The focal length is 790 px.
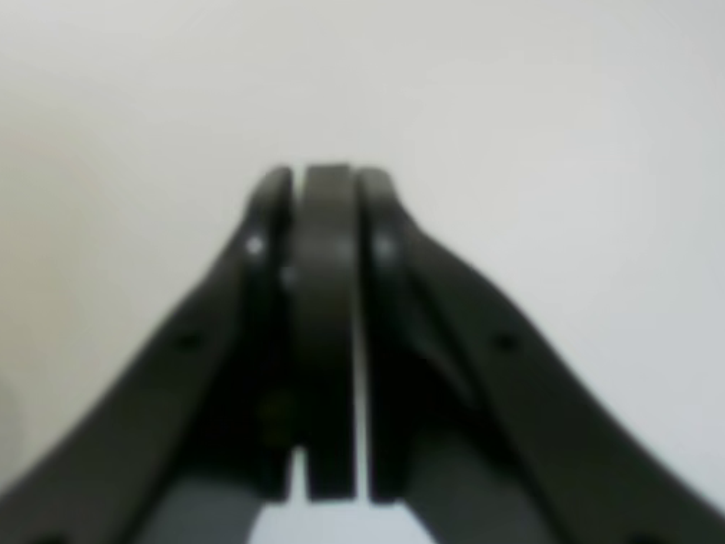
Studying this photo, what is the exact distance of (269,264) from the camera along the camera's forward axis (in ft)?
0.319

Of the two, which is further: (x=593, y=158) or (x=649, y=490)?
(x=593, y=158)

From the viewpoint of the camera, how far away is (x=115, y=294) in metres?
0.198

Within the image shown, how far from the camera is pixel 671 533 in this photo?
6.0cm

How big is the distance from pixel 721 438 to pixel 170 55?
8.01 inches

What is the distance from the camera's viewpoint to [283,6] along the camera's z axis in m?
0.220

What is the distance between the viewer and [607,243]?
0.244 m

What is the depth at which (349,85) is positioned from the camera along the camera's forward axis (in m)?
0.224

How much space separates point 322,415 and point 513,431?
0.031 metres

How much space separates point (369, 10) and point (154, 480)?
18.8 centimetres

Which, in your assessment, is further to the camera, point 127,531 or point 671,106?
point 671,106

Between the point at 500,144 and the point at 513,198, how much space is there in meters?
0.017

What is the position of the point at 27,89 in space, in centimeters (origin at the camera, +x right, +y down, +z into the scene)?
(-8.4, -4.6, 19.6)

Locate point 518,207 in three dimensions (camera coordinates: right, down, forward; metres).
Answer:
(0.046, -0.019, 0.236)

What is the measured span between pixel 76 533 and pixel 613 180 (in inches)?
8.56

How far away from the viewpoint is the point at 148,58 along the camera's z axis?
206 millimetres

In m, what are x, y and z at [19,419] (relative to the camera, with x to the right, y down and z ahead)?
(-0.083, 0.036, 0.188)

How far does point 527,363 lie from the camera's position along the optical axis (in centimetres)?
7.9

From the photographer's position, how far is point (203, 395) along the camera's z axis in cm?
7.6
